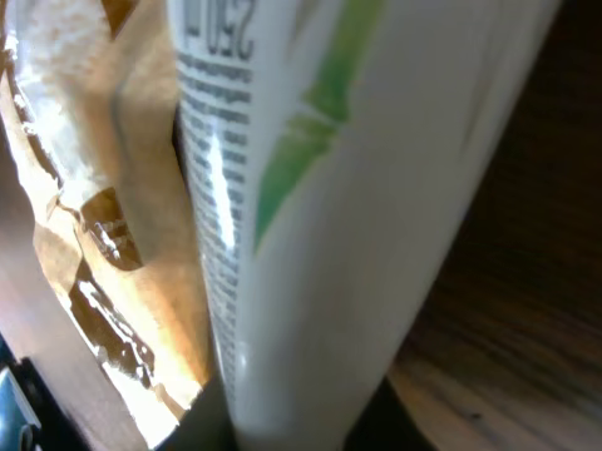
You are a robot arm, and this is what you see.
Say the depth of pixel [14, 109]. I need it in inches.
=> Approximately 6.7 in
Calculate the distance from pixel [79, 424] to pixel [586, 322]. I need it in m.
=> Approximately 0.416 m
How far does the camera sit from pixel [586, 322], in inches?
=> Approximately 2.7 in
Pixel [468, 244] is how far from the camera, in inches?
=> Approximately 3.1 in
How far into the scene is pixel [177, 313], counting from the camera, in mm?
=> Approximately 126 mm
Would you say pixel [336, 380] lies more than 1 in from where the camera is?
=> Yes
